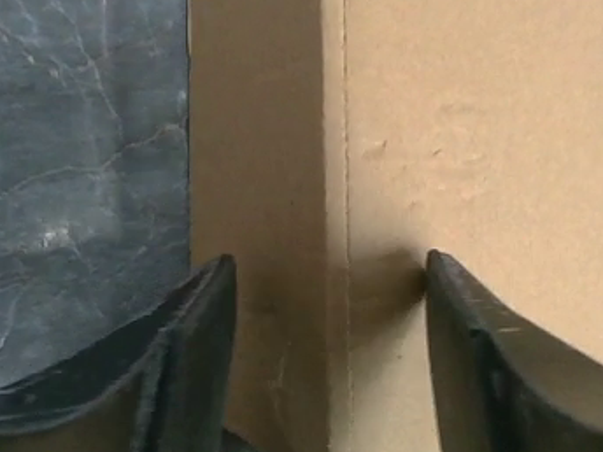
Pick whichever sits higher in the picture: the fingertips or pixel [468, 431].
the fingertips
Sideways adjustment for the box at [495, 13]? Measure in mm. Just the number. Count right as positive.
+40
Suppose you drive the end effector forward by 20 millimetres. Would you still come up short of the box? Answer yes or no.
yes
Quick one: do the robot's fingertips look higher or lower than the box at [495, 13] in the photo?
lower
